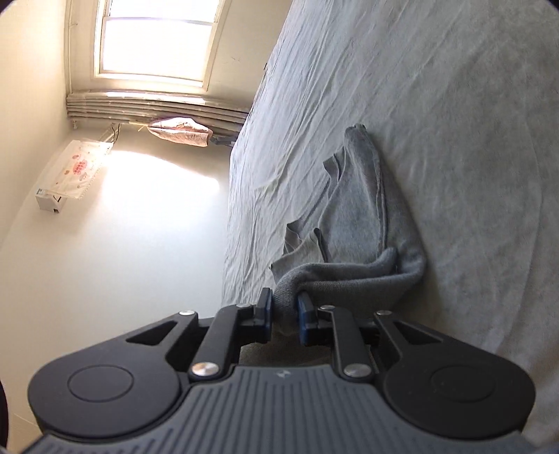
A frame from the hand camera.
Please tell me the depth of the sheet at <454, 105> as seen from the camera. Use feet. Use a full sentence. Looking through the camera, the sheet at <454, 105> is about 0.6 ft away.
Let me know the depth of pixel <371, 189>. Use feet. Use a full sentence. The picture puts pixel <371, 189> at a depth of 0.9 ft.
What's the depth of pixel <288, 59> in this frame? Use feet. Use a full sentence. Pixel <288, 59> appears at a camera distance of 2.7 ft.
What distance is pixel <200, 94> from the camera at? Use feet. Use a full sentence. The range from the camera to pixel <200, 94> is 7.9 ft.
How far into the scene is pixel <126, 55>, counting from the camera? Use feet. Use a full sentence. Looking through the camera, pixel <126, 55> is about 6.3 ft away.
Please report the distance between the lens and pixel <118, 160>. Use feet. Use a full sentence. The estimated depth of pixel <118, 160> from the camera is 7.4 ft.
